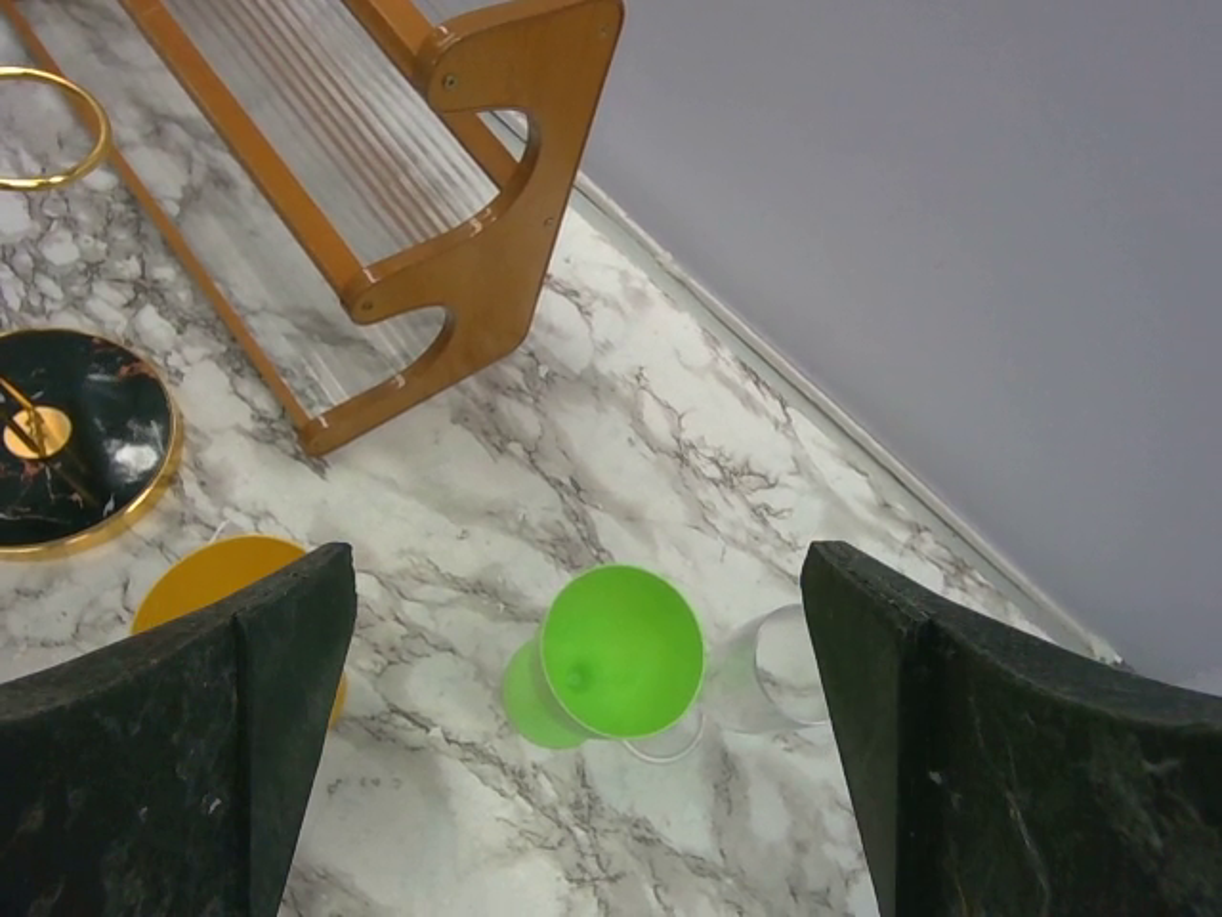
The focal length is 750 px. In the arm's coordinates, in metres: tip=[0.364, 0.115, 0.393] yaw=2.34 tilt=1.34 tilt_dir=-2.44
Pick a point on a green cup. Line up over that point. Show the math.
Green cup: pixel (613, 663)
Going straight down, the gripper lands at: (438, 741)
Offset right in the image ≈ 0.091 m
Offset up in the image ≈ 0.037 m
Image right, in the arm's axes = (cos(yaw), sin(yaw)) = (cos(2.34), sin(2.34)) = (-0.696, 0.718)
Image up, in the arm's axes = (-sin(yaw), cos(yaw)) = (-0.718, -0.696)
Move = offset right × image right + offset up × image up = 0.091 × (-0.696, 0.718) + 0.037 × (-0.718, -0.696) = (-0.090, 0.040) m
Target = tip + move = (0.364, 0.115) + (-0.090, 0.040) = (0.274, 0.155) m
Length of the move = √((-0.090)² + 0.040²) = 0.098 m
Lined up to begin with (within 0.02 m)? 0.098 ≥ 0.02, so no
